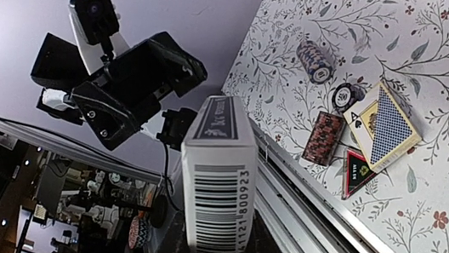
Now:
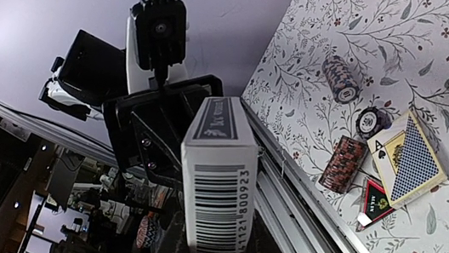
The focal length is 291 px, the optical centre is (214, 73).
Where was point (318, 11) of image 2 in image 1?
[290, 3]
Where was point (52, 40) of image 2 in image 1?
[33, 44]
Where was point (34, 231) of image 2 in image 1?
[24, 246]
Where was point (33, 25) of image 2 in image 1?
[15, 32]
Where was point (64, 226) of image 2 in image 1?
[53, 238]
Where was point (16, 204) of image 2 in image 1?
[3, 222]
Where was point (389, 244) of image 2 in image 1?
[375, 207]
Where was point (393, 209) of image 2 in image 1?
[374, 174]
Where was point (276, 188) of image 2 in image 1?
[262, 171]
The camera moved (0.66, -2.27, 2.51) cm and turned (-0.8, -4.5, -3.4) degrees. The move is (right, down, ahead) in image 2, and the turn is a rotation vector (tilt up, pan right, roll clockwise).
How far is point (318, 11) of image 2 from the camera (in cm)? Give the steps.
Same point in image 1: (290, 3)
Lens distortion: too large to triangulate
Depth by eye ≈ 57.7 cm
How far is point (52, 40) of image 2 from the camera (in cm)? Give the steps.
Same point in image 1: (33, 44)
Lens distortion: too large to triangulate
Depth by eye ≈ 67.6 cm
